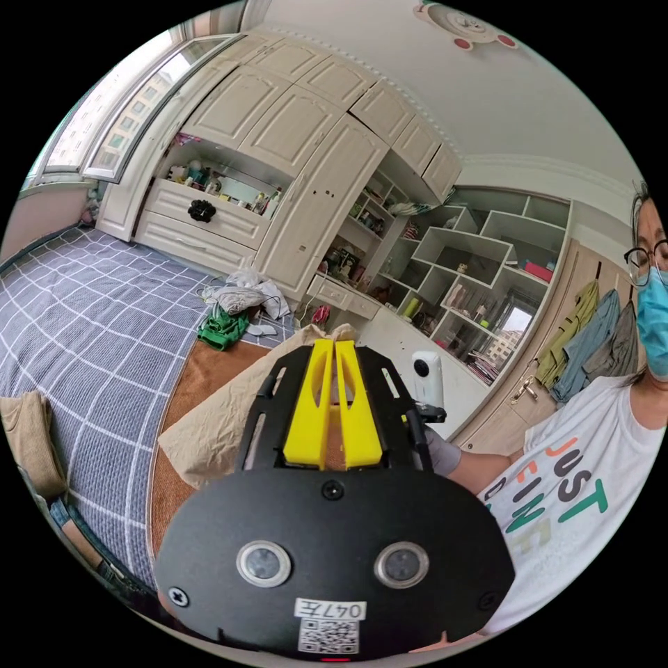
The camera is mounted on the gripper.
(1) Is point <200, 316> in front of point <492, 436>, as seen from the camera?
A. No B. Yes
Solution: B. Yes
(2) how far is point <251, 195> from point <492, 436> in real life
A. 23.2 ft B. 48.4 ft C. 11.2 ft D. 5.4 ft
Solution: C. 11.2 ft
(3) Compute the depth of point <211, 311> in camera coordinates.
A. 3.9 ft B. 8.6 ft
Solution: A. 3.9 ft
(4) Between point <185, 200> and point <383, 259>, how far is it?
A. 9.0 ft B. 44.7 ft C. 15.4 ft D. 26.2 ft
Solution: A. 9.0 ft
